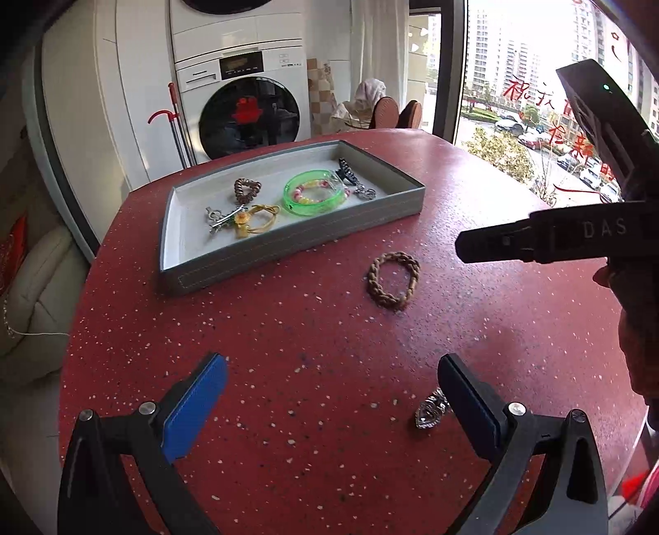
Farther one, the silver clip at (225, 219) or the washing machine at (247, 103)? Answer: The washing machine.
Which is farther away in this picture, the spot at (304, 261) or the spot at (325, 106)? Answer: The spot at (325, 106).
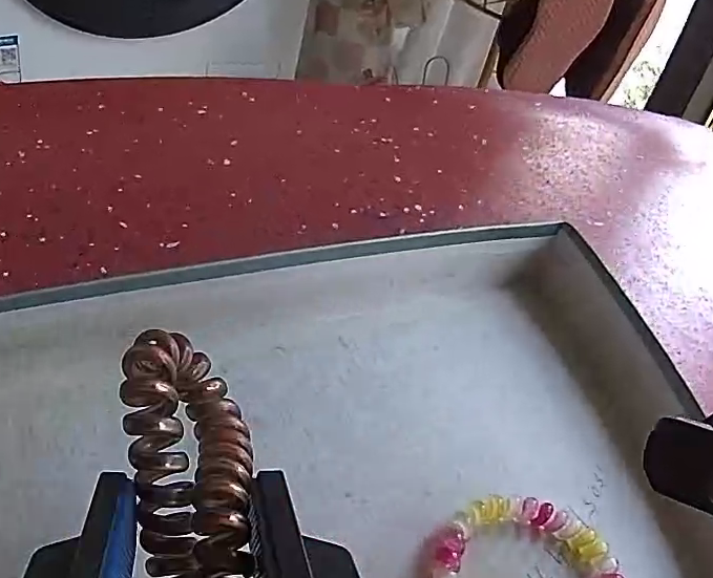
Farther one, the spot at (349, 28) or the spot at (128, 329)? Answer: The spot at (349, 28).
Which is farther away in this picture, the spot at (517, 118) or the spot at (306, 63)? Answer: The spot at (306, 63).
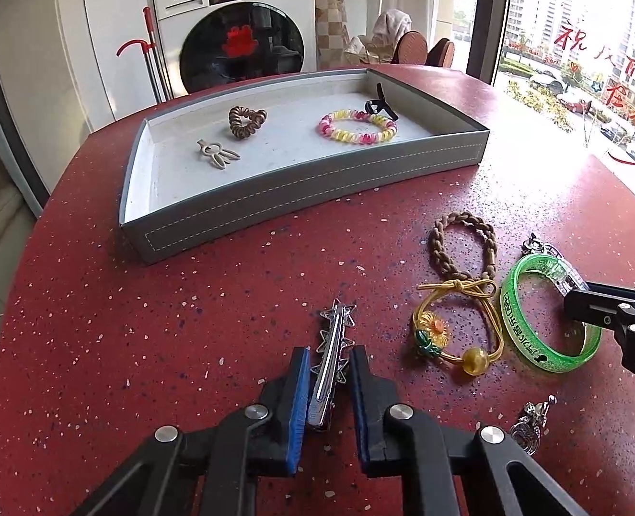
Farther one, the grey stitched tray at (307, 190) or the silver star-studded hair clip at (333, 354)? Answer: The grey stitched tray.
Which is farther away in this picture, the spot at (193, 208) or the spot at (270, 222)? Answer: The spot at (270, 222).
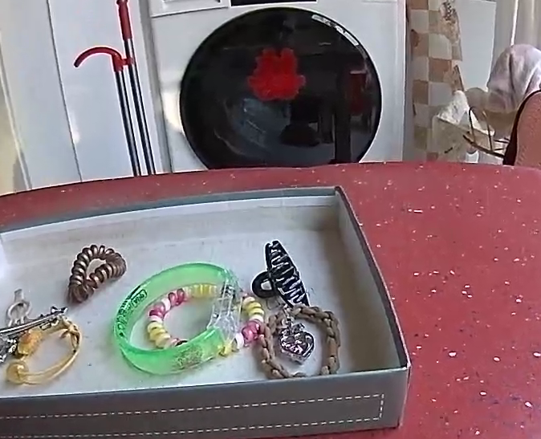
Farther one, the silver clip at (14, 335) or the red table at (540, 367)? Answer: The silver clip.
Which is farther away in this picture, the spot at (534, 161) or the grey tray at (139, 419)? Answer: The spot at (534, 161).
